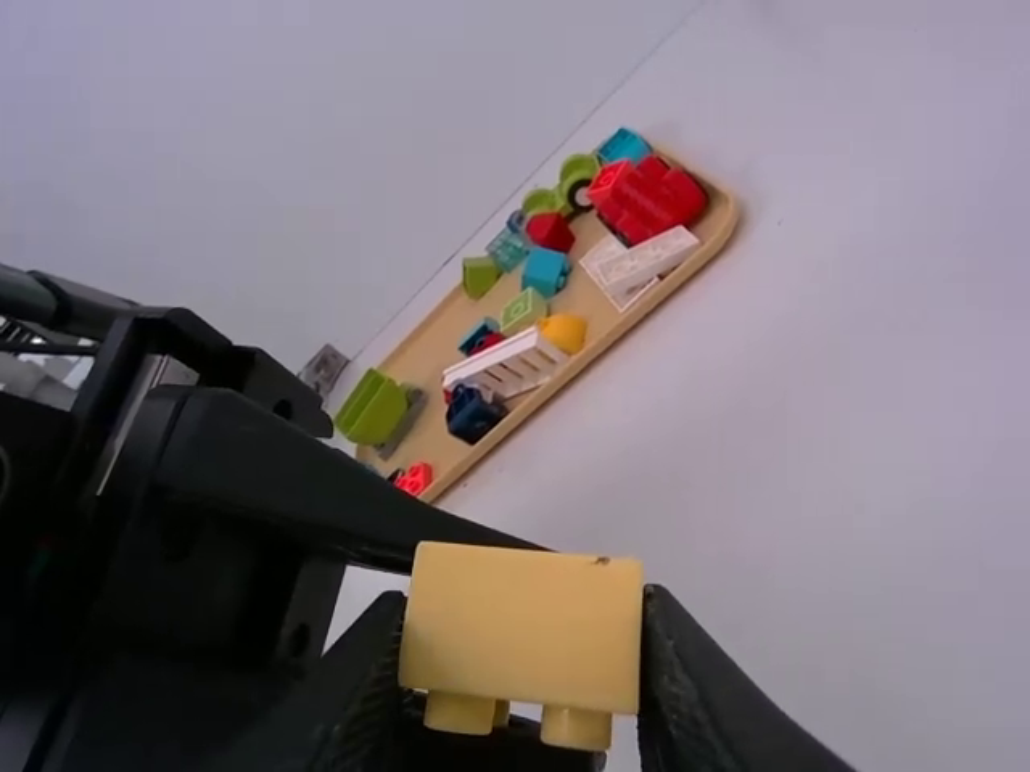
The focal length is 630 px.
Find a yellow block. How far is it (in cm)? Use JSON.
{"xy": [523, 618], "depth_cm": 8.4}
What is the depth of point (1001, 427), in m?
0.218
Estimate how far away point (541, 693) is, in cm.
8.1
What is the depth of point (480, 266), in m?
0.608
